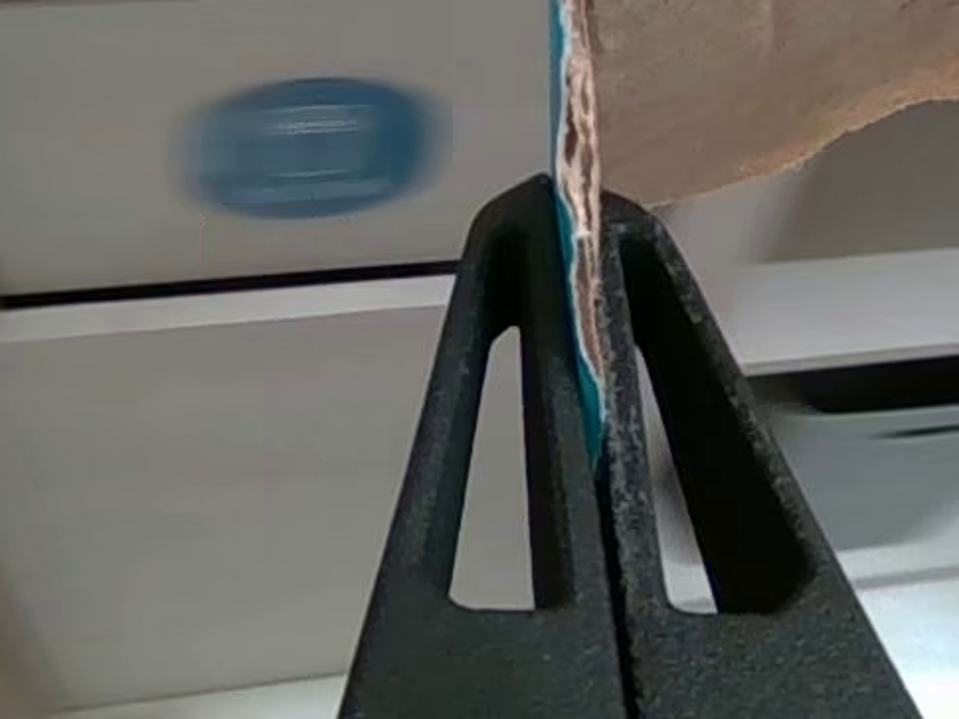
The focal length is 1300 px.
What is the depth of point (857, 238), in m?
0.801
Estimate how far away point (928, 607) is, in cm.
116.2
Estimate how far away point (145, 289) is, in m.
0.598
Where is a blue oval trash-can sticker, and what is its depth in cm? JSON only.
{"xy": [307, 147], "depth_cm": 51.4}
